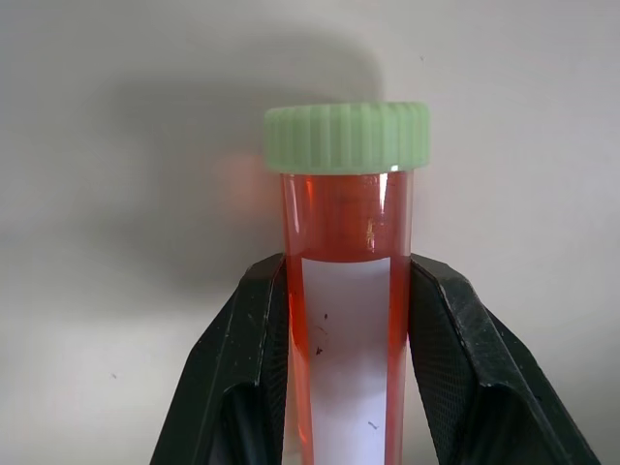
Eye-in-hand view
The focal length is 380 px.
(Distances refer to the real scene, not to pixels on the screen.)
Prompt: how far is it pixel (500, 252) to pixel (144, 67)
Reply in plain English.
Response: Going straight from pixel (500, 252) to pixel (144, 67) covers 0.102 m.

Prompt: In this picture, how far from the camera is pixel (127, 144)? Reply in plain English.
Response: The estimated depth of pixel (127, 144) from the camera is 0.092 m.

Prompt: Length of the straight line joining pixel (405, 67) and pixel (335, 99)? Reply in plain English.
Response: Measured in 3D, the distance from pixel (405, 67) to pixel (335, 99) is 0.019 m.

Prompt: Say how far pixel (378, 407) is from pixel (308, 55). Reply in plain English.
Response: The distance separating pixel (378, 407) and pixel (308, 55) is roughly 0.087 m.

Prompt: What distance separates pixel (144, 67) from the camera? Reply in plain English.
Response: From where the picture was taken, pixel (144, 67) is about 0.088 m away.

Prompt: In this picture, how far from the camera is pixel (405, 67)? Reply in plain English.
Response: As far as I can tell, pixel (405, 67) is 0.093 m from the camera.

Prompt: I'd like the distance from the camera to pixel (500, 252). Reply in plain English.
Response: Pixel (500, 252) is at a depth of 0.106 m.

